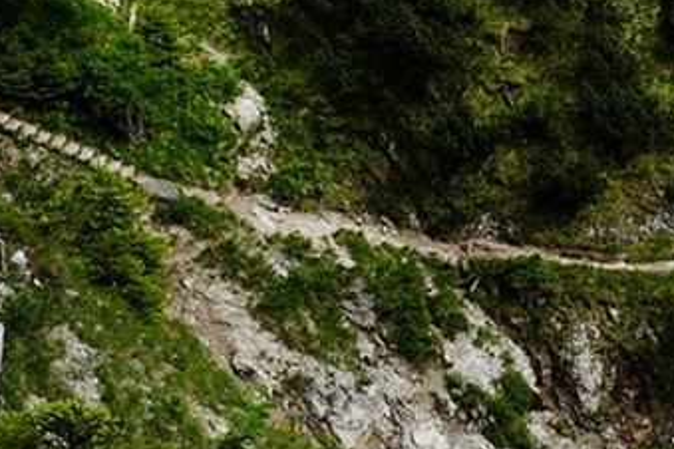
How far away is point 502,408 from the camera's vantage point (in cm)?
2418

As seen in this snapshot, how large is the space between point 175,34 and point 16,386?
1607 centimetres

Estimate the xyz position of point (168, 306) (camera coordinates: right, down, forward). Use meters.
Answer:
(-3.18, 1.55, 20.31)

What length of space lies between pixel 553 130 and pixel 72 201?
46.0 ft

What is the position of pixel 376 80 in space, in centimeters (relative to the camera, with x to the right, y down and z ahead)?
(101, -366, 2744)

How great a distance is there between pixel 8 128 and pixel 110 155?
88.5 inches

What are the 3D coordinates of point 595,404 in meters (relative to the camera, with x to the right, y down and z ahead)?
(5.96, 4.14, 25.77)

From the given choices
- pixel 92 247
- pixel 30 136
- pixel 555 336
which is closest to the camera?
pixel 92 247

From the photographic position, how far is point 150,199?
22806mm

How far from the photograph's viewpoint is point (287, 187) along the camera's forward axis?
25.4m

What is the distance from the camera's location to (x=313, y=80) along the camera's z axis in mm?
27283

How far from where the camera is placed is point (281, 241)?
23809mm

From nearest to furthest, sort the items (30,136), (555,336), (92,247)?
1. (92,247)
2. (30,136)
3. (555,336)

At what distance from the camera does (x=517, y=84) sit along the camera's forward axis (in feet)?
92.7

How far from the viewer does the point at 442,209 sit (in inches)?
1064

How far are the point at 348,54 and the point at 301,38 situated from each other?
129cm

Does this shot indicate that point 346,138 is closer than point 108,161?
No

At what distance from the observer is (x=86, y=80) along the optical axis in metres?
23.2

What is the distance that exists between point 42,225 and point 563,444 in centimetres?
1356

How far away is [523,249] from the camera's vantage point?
2731 cm

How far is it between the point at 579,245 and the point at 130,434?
21415 millimetres

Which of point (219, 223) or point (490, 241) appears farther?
point (490, 241)
